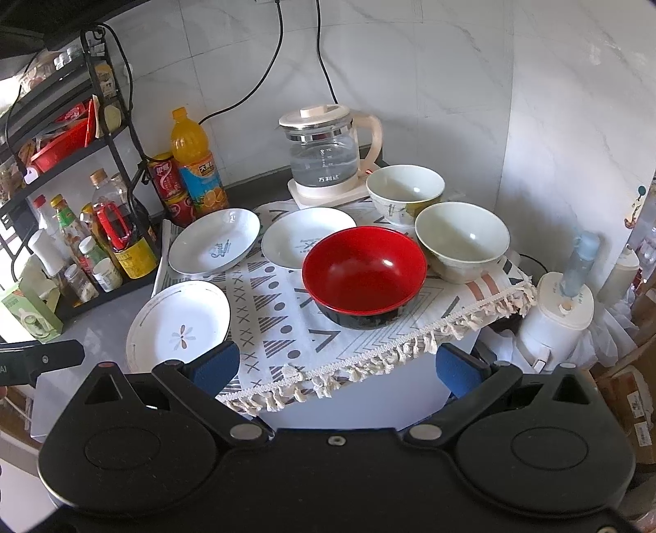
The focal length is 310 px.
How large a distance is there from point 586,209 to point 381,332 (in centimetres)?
83.1

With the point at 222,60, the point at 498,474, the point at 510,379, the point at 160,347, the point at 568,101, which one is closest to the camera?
the point at 498,474

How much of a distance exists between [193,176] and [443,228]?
0.51 meters

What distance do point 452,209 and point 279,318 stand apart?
33.8cm

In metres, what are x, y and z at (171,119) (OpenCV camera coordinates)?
(-0.365, -0.337, 0.546)

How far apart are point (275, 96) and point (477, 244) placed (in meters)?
0.53

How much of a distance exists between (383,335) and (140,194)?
0.61 meters

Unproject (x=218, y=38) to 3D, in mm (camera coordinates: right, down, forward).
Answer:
(-248, -488, 469)

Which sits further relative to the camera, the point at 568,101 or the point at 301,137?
the point at 568,101

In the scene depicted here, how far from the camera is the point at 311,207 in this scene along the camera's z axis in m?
0.62

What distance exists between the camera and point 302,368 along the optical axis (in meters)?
0.39

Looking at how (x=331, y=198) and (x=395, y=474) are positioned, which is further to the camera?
(x=331, y=198)

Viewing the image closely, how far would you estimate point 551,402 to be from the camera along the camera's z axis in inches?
2.25

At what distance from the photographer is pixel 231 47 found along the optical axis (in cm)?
49.3

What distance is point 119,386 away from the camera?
6.3 centimetres

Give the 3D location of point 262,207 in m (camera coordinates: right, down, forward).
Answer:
(-0.167, -0.144, 0.672)

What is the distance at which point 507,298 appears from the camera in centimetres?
44.0

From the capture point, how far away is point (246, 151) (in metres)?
0.67

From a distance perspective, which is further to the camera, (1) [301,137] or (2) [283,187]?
(2) [283,187]

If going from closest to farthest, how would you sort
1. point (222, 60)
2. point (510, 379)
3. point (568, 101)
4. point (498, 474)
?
point (498, 474) < point (510, 379) < point (222, 60) < point (568, 101)

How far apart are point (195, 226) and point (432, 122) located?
0.71m

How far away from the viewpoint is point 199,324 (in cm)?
45.3

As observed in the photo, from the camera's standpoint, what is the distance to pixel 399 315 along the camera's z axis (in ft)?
1.23
